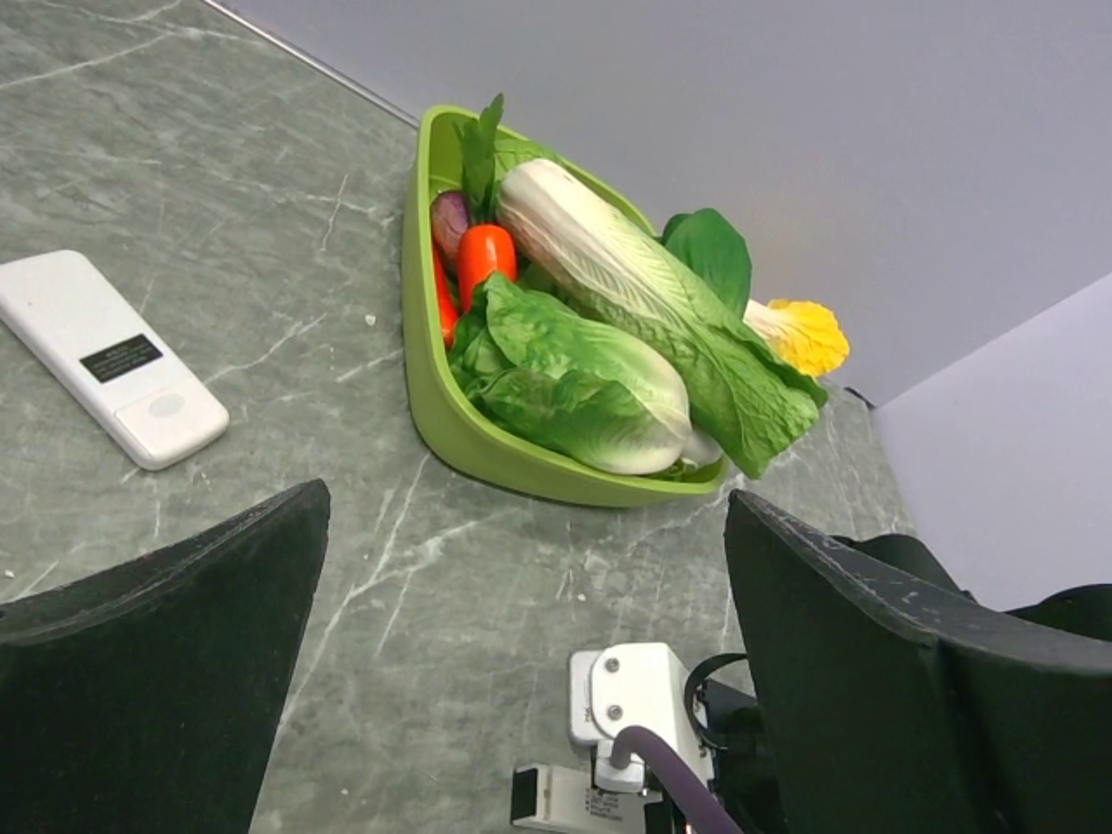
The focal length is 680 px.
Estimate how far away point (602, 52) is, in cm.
65.1
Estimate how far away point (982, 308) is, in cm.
91.5
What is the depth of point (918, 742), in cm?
7.1
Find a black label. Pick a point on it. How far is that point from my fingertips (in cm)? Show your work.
Where the fingertips would meet: at (526, 502), depth ≈ 14.9 cm
Black label: at (110, 364), depth ≈ 35.6 cm
Ahead = object depth - fingertip depth = 35.6 - 14.9 = 20.7 cm
Right of the fingertips ≈ -22.9 cm
Down from the fingertips ≈ -4.8 cm
Distance = √(ahead² + right² + down²) = √(20.7² + (-22.9)² + (-4.8)²) = 31.2 cm
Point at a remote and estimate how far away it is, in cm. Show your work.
Pixel: (59, 304)
Opposite edges: (67, 390), (142, 320)
Apparent span = √((142 - 67)² + (390 - 320)²) = 103 px
Actual span ≈ 5.5 cm
Distance from the camera = focal length × actual span / apparent span = 680 × 5.5 / 103 = 36.3 cm
